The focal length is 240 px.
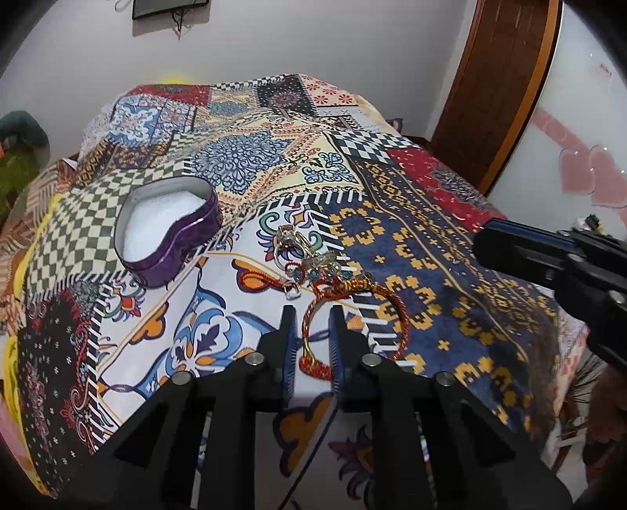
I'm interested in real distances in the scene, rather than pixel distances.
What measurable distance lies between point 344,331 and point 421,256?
0.303 feet

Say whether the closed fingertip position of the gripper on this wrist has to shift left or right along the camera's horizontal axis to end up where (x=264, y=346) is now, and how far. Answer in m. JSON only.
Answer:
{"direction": "left", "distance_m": 0.019}

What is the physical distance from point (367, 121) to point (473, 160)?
1.490m

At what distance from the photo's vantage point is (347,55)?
1.132 meters

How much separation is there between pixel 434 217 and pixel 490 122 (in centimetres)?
182.6

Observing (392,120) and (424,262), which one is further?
(392,120)

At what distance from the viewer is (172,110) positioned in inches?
16.17

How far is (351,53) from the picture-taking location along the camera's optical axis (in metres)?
1.122

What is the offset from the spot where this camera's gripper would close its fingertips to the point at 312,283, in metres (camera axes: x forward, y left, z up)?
(0.009, 0.001, 0.017)

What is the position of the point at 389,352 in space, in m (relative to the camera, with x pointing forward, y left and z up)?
(0.109, -0.037, -0.049)

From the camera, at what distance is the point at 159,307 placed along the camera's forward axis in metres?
0.148

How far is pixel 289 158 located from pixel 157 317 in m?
0.196

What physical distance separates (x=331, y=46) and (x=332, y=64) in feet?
0.446

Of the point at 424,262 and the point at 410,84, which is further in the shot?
the point at 410,84

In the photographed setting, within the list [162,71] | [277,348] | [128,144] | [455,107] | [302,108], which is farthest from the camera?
[455,107]

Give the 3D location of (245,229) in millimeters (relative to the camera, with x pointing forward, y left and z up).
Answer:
(169, 50, 17)

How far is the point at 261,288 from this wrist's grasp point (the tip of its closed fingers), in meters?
0.033

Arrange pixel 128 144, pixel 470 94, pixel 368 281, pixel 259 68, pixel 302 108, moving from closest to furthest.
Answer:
pixel 368 281
pixel 128 144
pixel 302 108
pixel 259 68
pixel 470 94

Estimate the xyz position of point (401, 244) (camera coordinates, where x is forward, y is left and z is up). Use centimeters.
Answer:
(16.5, -6.3, 0.6)

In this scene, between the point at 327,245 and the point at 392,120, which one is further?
the point at 392,120

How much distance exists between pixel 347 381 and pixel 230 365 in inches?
1.59

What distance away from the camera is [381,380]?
0.068 m

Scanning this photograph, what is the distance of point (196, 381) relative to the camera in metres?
0.064

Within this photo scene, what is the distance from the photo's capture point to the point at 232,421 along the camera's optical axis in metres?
0.050

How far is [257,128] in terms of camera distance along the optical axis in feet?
1.021

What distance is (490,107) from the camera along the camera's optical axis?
1.186m

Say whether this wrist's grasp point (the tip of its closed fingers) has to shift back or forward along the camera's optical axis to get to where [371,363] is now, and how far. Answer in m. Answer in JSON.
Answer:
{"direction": "back", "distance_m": 0.054}
